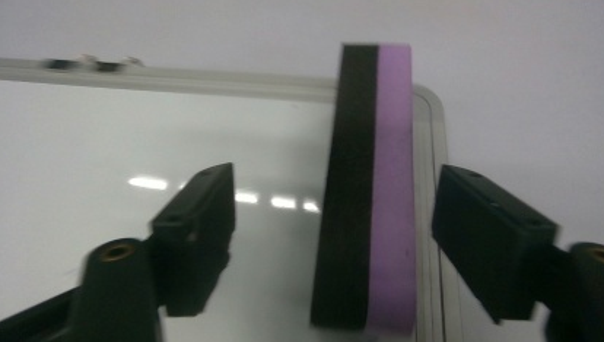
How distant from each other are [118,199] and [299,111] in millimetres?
104

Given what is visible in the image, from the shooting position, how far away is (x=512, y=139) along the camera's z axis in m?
0.173

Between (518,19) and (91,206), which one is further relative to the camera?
(518,19)

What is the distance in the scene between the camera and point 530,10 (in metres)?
0.222

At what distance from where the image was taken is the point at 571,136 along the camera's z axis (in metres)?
0.172

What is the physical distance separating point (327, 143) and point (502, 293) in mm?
110

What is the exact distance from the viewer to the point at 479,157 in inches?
6.66

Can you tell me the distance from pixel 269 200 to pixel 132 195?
7.0 cm

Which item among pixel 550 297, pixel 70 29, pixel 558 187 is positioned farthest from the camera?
pixel 70 29

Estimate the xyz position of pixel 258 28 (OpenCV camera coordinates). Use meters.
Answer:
(-0.031, -0.102, 0.226)

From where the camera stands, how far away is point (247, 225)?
0.490ft

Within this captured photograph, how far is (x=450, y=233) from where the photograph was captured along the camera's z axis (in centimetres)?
8.9

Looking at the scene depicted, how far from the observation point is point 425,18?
22.3 cm

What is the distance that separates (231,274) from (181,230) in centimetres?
8.1

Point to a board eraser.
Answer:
[369, 206]

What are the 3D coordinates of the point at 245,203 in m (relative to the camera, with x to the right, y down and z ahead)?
(-0.027, 0.016, 0.154)

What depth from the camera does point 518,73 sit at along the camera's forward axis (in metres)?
0.195

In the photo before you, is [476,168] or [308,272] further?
[476,168]
